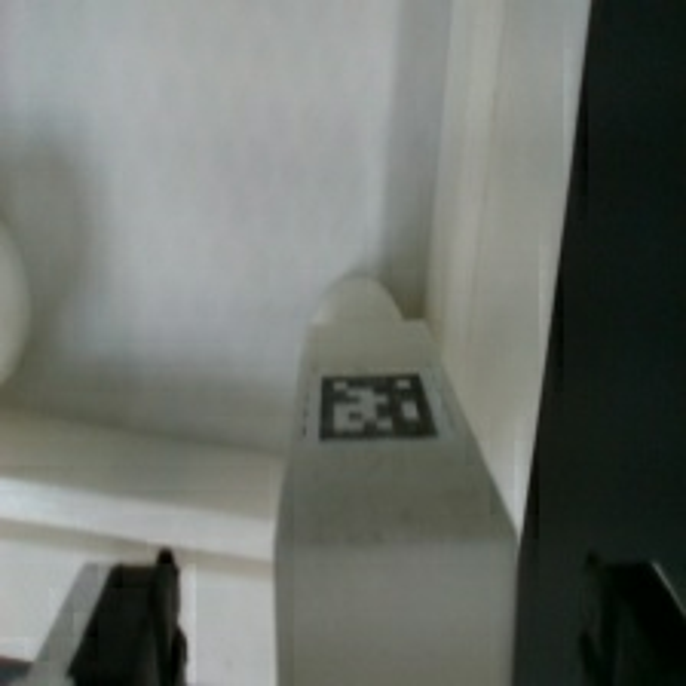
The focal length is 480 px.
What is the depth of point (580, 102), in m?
0.146
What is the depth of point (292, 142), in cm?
14.3
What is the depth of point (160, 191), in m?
0.143
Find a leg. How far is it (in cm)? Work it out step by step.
Location: (384, 506)
Edges: (286, 482), (494, 482)
Apparent size = 494 - 286 = 208 px
True size ≈ 3.0 cm
Depth = focal length · true size / apparent size = 480 · 3.0 / 208 = 6.9 cm
